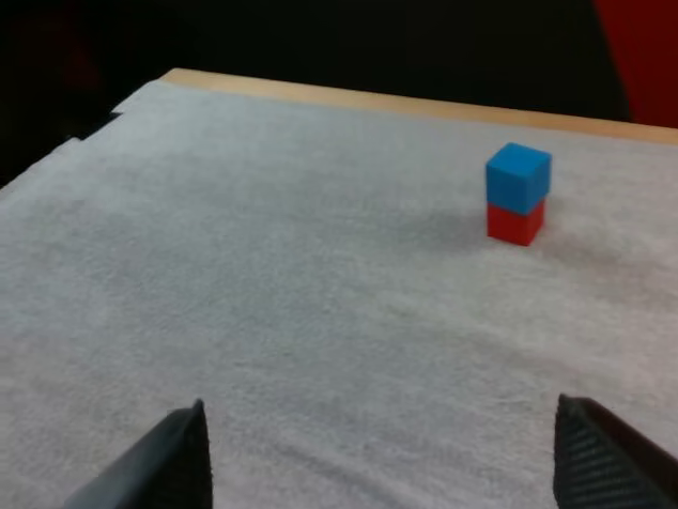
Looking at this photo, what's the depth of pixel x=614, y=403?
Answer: 44.9 cm
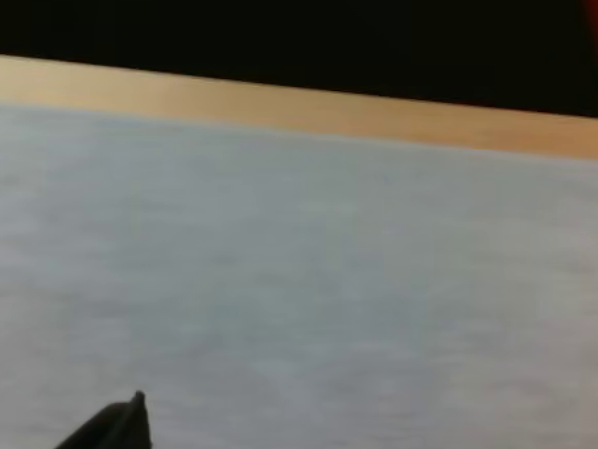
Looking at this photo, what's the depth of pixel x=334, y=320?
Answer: 41.4 cm
